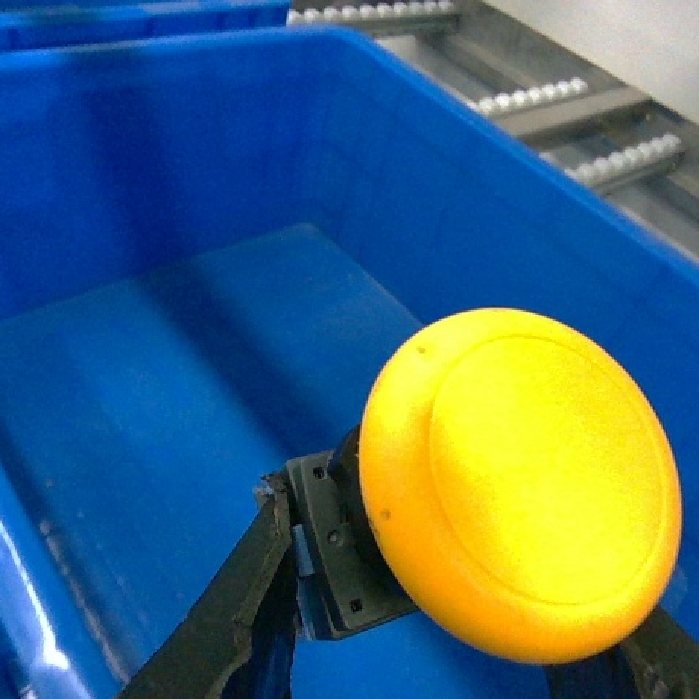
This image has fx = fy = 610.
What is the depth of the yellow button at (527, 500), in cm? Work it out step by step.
True span ≈ 3.9 cm
Edges: (438, 322), (601, 649)
Apparent span = √((601 − 438)² + (649 − 322)²) = 365 px
Distance from the camera = focal length × true span ÷ apparent span = 610 × 3.9 ÷ 365 = 6.5 cm
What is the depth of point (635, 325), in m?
0.33
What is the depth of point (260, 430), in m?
0.38
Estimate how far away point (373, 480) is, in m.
0.06
